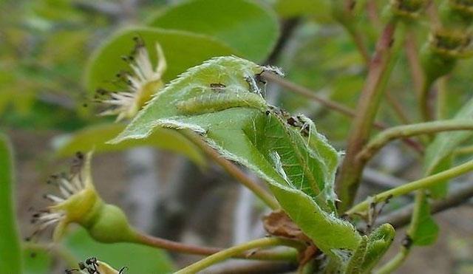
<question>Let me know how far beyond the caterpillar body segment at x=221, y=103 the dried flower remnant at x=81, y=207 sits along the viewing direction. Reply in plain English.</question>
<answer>The depth of the dried flower remnant at x=81, y=207 exceeds that of the caterpillar body segment at x=221, y=103 by 0.038 metres.</answer>
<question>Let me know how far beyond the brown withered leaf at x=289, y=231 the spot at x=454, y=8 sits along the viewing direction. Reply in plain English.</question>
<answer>The depth of the spot at x=454, y=8 exceeds that of the brown withered leaf at x=289, y=231 by 0.031 metres.</answer>
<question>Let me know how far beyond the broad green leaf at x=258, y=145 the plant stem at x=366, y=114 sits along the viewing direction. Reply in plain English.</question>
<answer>The depth of the plant stem at x=366, y=114 exceeds that of the broad green leaf at x=258, y=145 by 0.043 metres.</answer>
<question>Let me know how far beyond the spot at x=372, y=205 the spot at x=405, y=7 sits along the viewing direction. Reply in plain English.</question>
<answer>The depth of the spot at x=405, y=7 exceeds that of the spot at x=372, y=205 by 0.027 metres.</answer>
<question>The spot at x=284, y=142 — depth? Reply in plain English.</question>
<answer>The distance from the camera to the spot at x=284, y=142 comes out to 0.142 metres.</answer>
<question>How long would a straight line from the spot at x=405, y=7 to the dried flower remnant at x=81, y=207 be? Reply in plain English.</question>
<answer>The direct distance between the spot at x=405, y=7 and the dried flower remnant at x=81, y=207 works out to 0.061 metres.</answer>
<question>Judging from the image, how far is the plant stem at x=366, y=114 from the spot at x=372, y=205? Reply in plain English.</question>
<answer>The distance separating the plant stem at x=366, y=114 and the spot at x=372, y=205 is roughly 0.025 metres.</answer>
